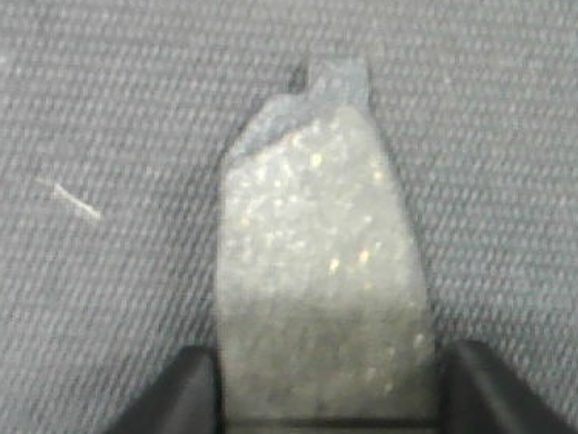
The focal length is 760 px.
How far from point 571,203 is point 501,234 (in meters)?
0.013

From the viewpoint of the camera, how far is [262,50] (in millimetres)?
123

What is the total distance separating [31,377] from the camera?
0.414ft

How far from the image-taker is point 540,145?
0.122 m

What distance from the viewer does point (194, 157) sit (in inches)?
4.87

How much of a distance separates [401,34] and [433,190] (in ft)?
0.085

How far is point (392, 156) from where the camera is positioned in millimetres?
122

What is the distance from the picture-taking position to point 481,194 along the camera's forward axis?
0.123 m

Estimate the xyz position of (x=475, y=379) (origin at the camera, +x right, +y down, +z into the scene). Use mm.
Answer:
(24, 21, 98)

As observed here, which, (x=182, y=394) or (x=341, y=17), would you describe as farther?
(x=341, y=17)

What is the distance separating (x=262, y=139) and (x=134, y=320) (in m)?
0.037

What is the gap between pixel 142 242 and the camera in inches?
4.91

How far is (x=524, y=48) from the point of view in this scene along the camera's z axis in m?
0.122

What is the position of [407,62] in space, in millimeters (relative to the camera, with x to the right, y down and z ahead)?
(19, -25, 122)

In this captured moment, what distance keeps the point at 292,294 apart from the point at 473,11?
0.180 feet

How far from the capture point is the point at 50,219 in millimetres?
125

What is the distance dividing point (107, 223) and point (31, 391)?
3.0cm

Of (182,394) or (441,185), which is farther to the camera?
(441,185)

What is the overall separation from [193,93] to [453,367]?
0.059m

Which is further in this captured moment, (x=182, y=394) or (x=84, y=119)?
(x=84, y=119)

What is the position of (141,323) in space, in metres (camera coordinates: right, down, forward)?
(-0.024, 0.017, 0.125)
